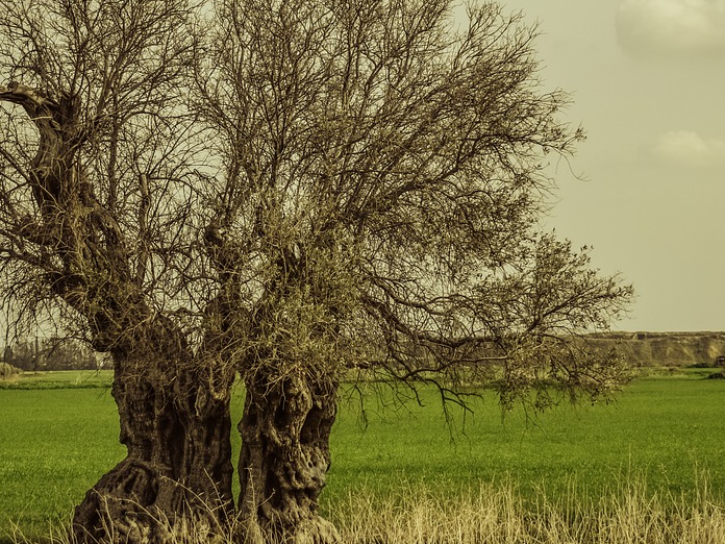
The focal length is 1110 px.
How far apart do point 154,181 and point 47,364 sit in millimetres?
2953

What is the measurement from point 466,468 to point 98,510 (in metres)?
18.0

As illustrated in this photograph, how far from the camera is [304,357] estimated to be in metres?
13.5

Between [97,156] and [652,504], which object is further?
[652,504]

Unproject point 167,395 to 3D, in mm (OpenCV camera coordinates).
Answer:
(-2750, 1734, 15537)

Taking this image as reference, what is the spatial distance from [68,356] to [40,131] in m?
3.14

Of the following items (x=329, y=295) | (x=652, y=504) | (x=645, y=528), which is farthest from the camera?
(x=652, y=504)

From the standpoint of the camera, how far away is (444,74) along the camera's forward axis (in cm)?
1568

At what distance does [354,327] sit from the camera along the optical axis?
1468cm

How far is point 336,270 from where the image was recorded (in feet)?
45.1

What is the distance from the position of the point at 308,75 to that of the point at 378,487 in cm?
1309

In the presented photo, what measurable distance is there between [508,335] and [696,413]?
4468cm

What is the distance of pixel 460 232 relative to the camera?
15601 mm

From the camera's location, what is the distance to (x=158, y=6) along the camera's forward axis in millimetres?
15451

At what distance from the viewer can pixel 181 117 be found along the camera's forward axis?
50.4 feet

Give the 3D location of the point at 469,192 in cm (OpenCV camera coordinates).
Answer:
(150, -113, 1565)

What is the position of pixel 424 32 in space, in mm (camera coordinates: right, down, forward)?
(889, -3443, 15914)

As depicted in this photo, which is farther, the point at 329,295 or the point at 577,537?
the point at 577,537

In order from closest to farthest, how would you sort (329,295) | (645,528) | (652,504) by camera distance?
(329,295) < (645,528) < (652,504)

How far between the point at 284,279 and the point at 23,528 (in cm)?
949

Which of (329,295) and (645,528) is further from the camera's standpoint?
(645,528)

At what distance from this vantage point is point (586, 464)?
33.1 metres

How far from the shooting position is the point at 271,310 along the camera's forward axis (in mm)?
13647
